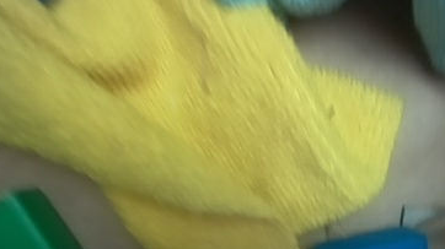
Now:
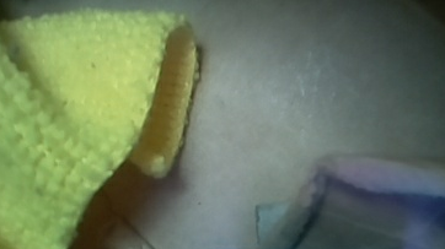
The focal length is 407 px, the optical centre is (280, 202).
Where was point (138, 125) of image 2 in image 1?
[385, 166]
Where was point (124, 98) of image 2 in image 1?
[377, 148]
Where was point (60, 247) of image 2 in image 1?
[328, 220]
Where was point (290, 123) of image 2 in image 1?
[433, 164]
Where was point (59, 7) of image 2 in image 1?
[305, 53]
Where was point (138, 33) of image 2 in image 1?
[385, 109]
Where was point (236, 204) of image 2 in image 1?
[393, 202]
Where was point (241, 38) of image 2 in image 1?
[417, 107]
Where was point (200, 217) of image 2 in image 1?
[371, 206]
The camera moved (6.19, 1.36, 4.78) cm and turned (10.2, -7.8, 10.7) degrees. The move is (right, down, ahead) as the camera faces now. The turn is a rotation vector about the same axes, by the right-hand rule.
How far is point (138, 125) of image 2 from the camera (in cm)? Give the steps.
Match in image 1: (385, 166)
Lens distortion: small
Without the rotation = (385, 166) rotated by (-10.2, 7.8, -10.7) degrees = (444, 213)
Parallax in x = 444 - 138 = 306 px
Pixels from centre = 444 - 280 = 164 px
Depth = (focal length · move right - pixels from centre · move ahead) / parallax = (407 · 6.19 - 164 · 4.78) / 306 = (2519.33 - 783.92) / 306 = 1735.41 / 306 = 5.7 cm
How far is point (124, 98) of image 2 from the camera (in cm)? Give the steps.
Match in image 1: (377, 148)
Lens distortion: small
Without the rotation = (377, 148) rotated by (-10.2, 7.8, -10.7) degrees = (431, 197)
Parallax in x = 431 - 124 = 307 px
Pixels from centre = 431 - 280 = 151 px
Depth = (focal length · move right - pixels from centre · move ahead) / parallax = (407 · 6.19 - 151 · 4.78) / 307 = (2519.33 - 721.78) / 307 = 1797.55 / 307 = 5.9 cm
